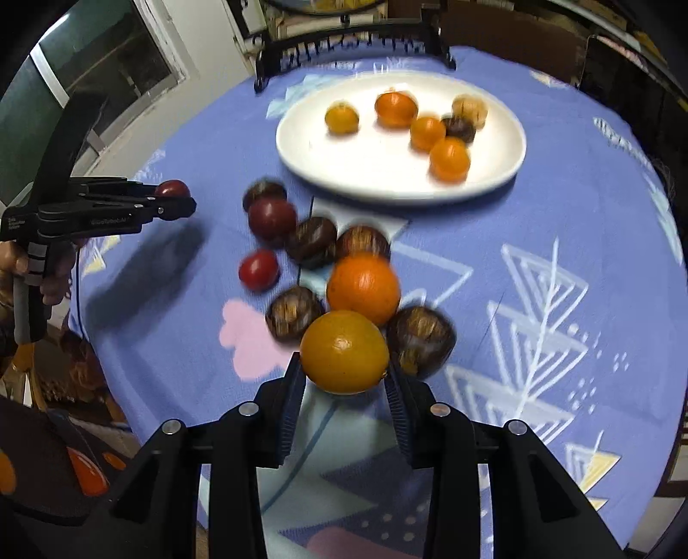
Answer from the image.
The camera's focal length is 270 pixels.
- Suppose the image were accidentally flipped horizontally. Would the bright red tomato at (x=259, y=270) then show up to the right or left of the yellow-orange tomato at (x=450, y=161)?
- right
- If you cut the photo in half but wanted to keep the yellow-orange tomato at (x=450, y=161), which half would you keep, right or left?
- right
